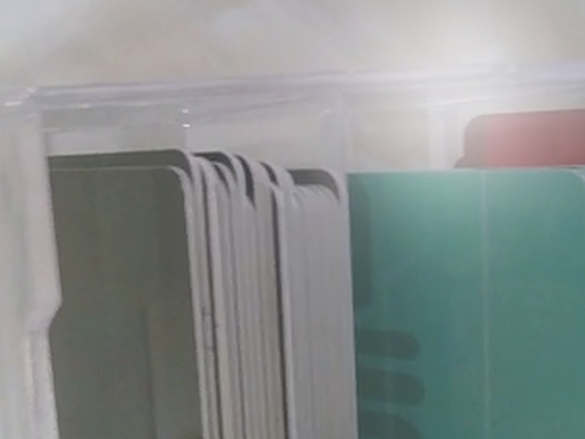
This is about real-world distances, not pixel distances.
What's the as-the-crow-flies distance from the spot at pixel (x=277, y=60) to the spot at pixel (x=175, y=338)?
about 6.7 centimetres
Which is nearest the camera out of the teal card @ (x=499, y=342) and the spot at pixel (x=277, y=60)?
the teal card @ (x=499, y=342)
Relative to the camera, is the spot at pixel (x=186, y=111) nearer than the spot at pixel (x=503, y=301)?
no
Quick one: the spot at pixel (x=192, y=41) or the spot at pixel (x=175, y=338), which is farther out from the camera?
the spot at pixel (x=192, y=41)
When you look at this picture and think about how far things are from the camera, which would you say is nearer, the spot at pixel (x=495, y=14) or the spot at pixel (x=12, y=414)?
the spot at pixel (x=12, y=414)
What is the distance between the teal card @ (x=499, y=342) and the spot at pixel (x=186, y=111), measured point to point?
about 7.0 centimetres
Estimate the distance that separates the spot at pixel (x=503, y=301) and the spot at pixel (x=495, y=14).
about 7.9 centimetres
